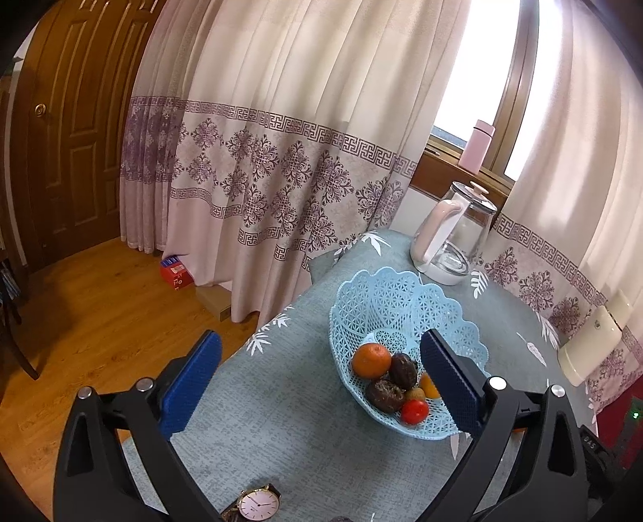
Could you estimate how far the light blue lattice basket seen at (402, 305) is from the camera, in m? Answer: Somewhere near 0.320 metres.
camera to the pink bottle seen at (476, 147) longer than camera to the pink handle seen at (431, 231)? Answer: Yep.
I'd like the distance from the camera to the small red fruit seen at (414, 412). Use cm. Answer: It's 18.7 centimetres away.
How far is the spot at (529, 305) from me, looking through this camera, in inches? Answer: Roughly 21.2 inches.
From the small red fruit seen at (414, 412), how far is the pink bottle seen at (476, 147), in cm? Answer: It comes to 67.1 centimetres.
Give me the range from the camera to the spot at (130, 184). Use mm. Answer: 989 millimetres from the camera.
